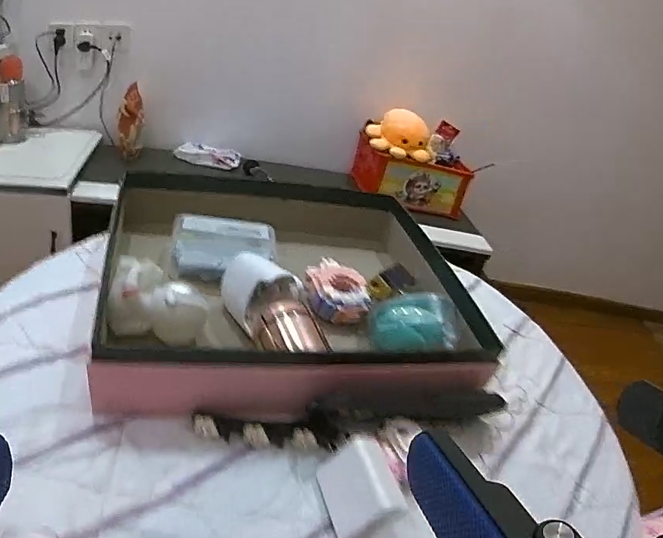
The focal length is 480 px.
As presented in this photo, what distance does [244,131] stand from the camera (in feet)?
4.665

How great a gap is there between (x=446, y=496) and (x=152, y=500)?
0.624 feet

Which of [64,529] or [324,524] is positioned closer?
[64,529]

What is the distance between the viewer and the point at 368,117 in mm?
1478

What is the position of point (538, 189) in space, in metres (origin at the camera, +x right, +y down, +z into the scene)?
(0.832, -0.311, 1.752)

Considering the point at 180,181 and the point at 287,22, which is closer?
the point at 180,181

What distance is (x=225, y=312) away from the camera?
363 mm

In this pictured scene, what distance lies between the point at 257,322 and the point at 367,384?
0.087 meters

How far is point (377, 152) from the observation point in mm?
1326

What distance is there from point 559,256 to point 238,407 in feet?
6.584

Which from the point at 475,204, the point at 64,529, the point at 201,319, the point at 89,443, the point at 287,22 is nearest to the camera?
the point at 64,529

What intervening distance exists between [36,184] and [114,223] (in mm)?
859

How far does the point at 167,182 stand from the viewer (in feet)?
1.392

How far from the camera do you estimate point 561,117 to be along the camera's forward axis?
159.4 cm

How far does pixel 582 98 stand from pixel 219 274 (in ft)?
5.673

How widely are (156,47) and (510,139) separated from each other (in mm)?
1216

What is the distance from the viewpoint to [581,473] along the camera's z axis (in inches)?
12.77

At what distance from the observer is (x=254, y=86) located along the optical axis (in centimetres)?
135.0

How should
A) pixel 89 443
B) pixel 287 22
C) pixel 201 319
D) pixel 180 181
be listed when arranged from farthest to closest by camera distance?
pixel 287 22, pixel 180 181, pixel 201 319, pixel 89 443

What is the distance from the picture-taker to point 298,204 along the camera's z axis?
0.478 m

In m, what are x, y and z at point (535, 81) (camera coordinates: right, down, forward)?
(0.758, -0.649, 1.502)

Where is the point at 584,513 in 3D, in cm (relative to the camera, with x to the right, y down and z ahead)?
(20.3, 17.2, 29.1)

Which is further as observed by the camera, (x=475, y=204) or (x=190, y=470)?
(x=475, y=204)
